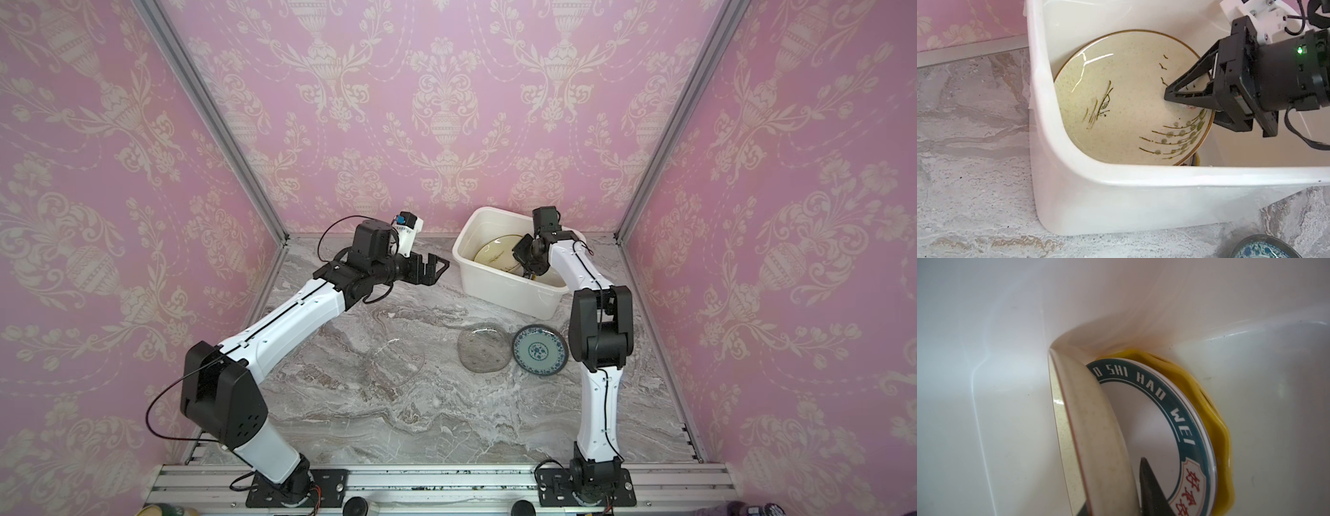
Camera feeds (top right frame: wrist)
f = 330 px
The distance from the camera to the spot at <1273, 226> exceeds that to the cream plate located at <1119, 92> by 8 cm.
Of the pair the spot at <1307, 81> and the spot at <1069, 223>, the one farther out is the spot at <1069, 223>.
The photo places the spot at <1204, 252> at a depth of 40 cm.
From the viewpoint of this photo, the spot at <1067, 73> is 37 cm away.
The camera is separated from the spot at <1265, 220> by 46 cm.
